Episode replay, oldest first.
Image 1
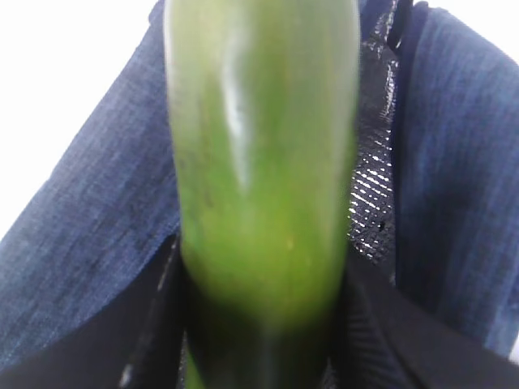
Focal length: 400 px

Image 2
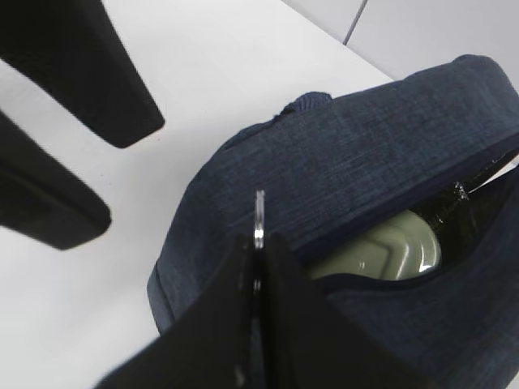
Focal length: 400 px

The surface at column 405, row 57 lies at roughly 49 centimeters from the camera.
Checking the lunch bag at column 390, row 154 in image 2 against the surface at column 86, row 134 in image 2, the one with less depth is the lunch bag at column 390, row 154 in image 2.
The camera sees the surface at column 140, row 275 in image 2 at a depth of 29 centimeters.
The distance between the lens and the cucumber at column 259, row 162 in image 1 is 7 centimeters.
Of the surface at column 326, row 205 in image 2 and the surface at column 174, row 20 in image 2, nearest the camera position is the surface at column 326, row 205 in image 2.
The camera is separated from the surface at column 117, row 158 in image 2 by 34 centimeters.
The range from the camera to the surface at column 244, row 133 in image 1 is 7 centimeters.
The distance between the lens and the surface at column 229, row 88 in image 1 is 7 centimeters.
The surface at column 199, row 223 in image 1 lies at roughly 8 centimeters from the camera.
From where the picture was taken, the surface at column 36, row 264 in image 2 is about 27 centimeters away.
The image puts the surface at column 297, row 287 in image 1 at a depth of 8 centimeters.
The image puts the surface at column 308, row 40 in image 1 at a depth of 7 centimeters.
